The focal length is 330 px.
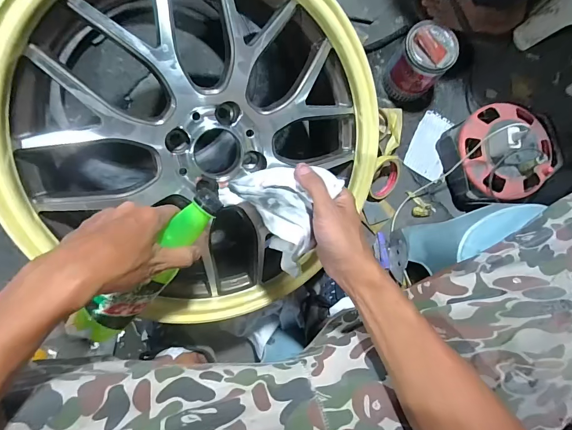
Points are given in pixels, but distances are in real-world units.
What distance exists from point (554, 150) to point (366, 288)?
0.675 m

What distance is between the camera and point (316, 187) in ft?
1.168

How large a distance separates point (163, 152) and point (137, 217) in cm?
10.8

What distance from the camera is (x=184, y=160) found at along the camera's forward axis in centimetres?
41.6

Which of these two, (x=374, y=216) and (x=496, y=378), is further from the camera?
(x=374, y=216)

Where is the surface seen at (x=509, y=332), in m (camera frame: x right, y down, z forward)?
(0.226, 0.118, 0.327)

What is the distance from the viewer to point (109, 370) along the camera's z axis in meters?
0.322

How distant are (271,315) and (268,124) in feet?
1.203

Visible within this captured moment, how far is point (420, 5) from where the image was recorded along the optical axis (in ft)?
2.543

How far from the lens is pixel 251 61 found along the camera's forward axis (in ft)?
1.279

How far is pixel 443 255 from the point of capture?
0.547 metres

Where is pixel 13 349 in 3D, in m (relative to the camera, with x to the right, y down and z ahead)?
(-0.173, 0.086, 0.215)

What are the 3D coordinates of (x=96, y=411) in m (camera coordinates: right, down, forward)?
(-0.158, 0.165, 0.280)

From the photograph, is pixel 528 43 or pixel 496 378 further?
pixel 528 43

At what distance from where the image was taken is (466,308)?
340 mm

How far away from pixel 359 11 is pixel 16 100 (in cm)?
72.1

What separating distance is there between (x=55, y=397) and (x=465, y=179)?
71.7 centimetres

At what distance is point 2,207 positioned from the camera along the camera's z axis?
34.1 cm

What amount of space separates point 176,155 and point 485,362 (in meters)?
0.413

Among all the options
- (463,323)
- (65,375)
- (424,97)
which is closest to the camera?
(65,375)

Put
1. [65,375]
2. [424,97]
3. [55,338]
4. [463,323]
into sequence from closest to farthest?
[65,375], [463,323], [55,338], [424,97]

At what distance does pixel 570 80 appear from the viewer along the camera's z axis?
77.5 centimetres

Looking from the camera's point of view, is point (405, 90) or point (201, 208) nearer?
point (201, 208)
